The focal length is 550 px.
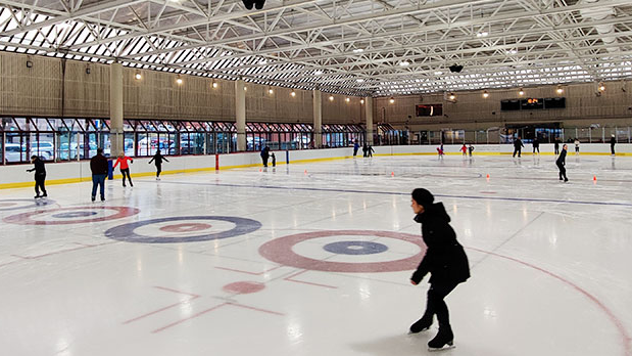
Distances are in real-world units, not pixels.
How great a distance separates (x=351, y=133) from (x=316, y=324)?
5334 cm

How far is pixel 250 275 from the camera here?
268 inches

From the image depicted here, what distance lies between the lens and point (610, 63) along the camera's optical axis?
44893mm

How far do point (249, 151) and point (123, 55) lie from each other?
10.3 m

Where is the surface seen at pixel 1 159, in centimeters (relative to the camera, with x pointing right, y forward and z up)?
(-1695, 2897, 101)

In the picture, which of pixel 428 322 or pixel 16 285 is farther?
pixel 16 285

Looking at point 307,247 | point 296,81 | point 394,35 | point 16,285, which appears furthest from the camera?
point 296,81

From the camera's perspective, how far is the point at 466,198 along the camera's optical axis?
15.7m

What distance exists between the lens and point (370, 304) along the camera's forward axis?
5.54m

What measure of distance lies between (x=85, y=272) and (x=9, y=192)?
1485 centimetres

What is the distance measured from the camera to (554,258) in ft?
25.5

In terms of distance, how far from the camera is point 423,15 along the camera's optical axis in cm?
2830

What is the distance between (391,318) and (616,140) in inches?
1747

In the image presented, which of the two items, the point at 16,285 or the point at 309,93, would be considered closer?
the point at 16,285

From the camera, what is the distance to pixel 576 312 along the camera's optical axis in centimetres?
527

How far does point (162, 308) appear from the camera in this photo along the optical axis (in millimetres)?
5432

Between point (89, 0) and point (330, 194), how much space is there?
1491 cm

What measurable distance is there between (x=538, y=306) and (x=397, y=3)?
22936mm

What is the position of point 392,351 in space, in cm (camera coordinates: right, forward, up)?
(61, 426, -137)

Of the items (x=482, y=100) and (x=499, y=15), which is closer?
(x=499, y=15)

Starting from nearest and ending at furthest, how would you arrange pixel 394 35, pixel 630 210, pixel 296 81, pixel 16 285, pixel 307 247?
pixel 16 285
pixel 307 247
pixel 630 210
pixel 394 35
pixel 296 81

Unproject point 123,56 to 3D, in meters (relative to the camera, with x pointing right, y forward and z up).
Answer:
(-11.58, 32.96, 7.20)

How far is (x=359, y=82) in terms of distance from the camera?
174ft
